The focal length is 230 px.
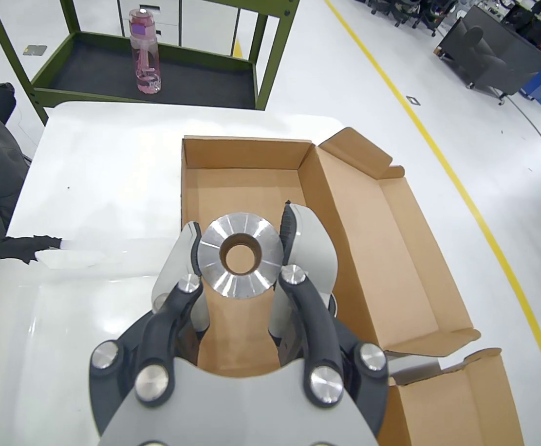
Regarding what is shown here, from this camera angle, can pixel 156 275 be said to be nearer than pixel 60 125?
Yes

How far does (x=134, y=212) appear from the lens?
13.21 inches

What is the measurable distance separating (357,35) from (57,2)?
2843 millimetres

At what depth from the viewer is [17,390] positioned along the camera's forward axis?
0.676 ft

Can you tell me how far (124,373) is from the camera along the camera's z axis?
0.064 meters

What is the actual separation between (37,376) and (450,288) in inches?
24.41

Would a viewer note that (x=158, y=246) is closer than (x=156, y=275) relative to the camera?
Yes

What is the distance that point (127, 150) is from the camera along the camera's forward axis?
381mm

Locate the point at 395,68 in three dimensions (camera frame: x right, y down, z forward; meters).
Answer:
(1.236, -1.535, 2.325)

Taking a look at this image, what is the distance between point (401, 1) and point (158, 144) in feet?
14.250

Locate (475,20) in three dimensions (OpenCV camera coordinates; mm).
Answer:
(2288, -2245, 2442)

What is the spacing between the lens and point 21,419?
0.197 meters

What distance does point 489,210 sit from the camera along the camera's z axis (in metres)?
1.631

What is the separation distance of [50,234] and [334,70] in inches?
90.07

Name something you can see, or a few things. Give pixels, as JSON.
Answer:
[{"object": "metal ring", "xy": [240, 257]}]

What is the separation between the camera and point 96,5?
165.7 centimetres

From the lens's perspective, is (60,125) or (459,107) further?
(459,107)

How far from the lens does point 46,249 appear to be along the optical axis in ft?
0.660
